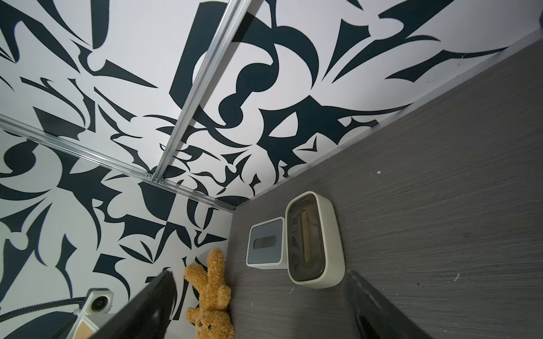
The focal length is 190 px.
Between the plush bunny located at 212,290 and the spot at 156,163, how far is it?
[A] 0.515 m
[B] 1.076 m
A
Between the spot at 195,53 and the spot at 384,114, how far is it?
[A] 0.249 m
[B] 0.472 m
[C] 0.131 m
B
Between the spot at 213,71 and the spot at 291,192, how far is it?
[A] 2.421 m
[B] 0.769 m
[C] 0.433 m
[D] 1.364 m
C
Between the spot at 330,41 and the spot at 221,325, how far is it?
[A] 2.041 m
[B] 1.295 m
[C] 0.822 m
C
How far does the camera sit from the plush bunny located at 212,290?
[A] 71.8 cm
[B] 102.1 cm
A
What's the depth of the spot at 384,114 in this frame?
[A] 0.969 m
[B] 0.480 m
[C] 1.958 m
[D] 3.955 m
B
